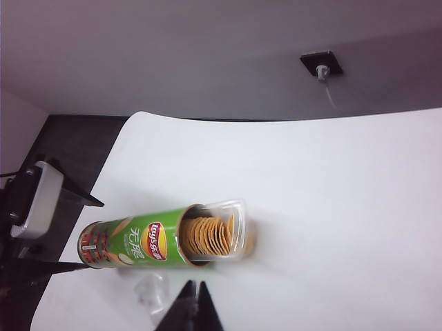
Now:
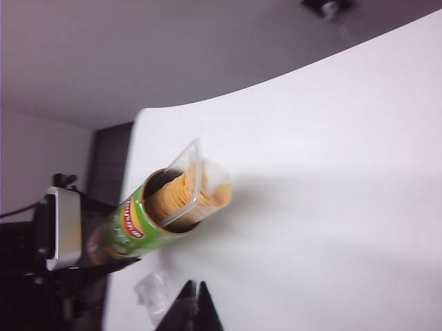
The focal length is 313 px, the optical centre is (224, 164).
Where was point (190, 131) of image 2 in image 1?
[187, 146]
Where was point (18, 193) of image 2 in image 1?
out of view
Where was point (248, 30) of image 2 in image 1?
[244, 67]
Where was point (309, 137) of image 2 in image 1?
[305, 181]
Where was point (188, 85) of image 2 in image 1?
[169, 97]
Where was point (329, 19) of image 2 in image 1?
[320, 80]
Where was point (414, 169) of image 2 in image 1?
[389, 228]
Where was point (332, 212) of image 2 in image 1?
[315, 248]
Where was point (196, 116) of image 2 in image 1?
[196, 134]
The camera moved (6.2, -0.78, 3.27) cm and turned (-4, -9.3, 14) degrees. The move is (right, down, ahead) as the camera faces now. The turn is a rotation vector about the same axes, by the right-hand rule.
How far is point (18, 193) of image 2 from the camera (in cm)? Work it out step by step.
Same point in image 1: out of view, so can't triangulate
Depth ~ 235.3 cm
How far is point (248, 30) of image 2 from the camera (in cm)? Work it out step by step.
Same point in image 1: (244, 67)
Lens distortion: small
Corrected for the turn = (244, 67) rotated by (4, 9.3, -14) degrees = (268, 32)
Shift in x = 268 - 248 = 20 px
Pixels from centre = 268 - 224 = 44 px
Depth = (focal length * move right - pixels from centre * move ahead) / shift = (313 * 6.2 - 44 * 3.27) / 20 = (1940.6 - 143.88) / 20 = 1796.72 / 20 = 89.8 cm
